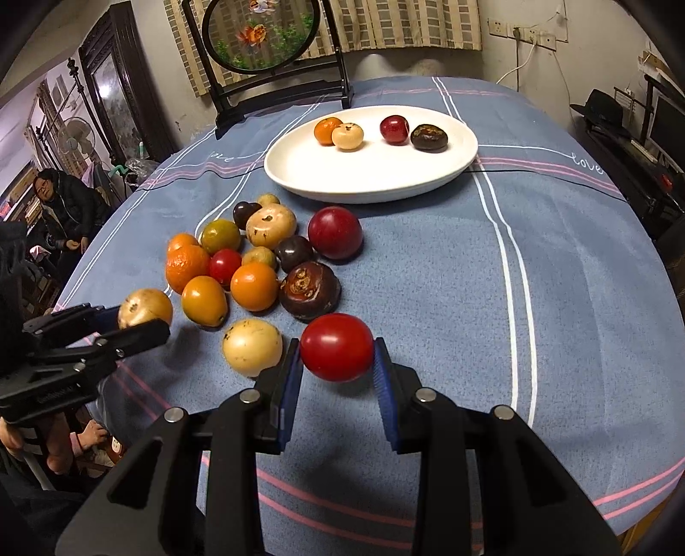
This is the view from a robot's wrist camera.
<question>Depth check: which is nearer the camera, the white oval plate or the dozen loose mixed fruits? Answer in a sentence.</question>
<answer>Between the white oval plate and the dozen loose mixed fruits, the one more in the foreground is the dozen loose mixed fruits.</answer>
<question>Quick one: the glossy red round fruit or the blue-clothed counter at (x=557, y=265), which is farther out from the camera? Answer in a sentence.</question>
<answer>Between the blue-clothed counter and the glossy red round fruit, the more distant from the lens is the blue-clothed counter.</answer>
